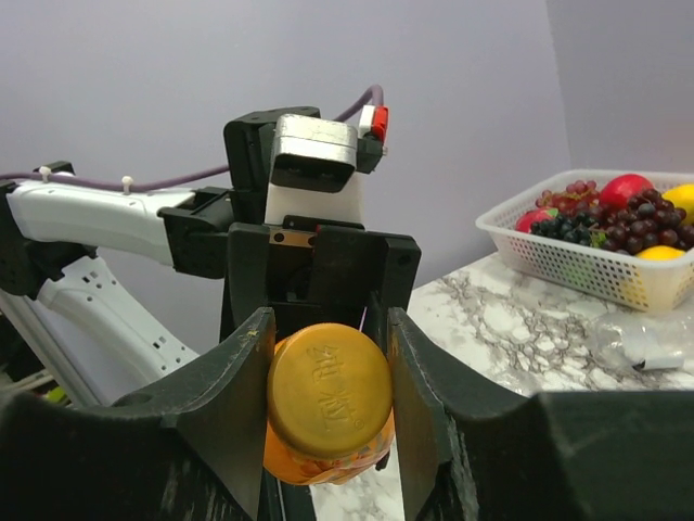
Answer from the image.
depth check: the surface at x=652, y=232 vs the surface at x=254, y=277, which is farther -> The more distant is the surface at x=652, y=232.
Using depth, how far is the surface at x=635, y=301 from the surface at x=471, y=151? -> About 15.7in.
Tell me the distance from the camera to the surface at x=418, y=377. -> Somewhere near 3.4in.
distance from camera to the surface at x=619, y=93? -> Maybe 28.2in.
